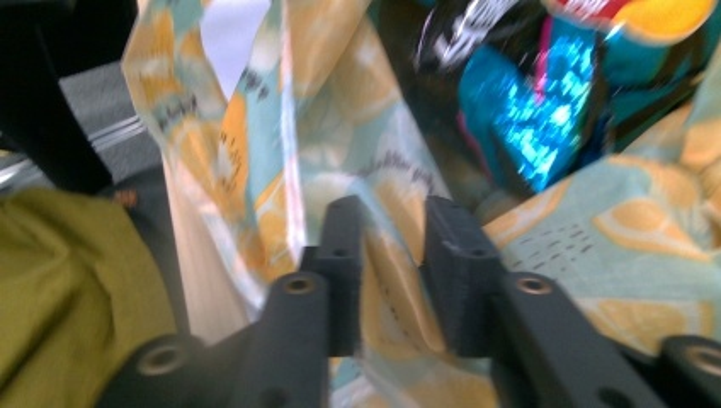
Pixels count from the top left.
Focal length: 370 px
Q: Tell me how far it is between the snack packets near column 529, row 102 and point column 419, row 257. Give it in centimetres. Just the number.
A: 8.8
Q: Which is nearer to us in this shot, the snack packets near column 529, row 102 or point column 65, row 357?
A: snack packets near column 529, row 102
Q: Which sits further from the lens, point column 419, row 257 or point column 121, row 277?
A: point column 121, row 277
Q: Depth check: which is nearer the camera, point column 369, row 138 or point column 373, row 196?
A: point column 373, row 196
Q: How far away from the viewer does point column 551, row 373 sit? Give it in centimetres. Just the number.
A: 5.0
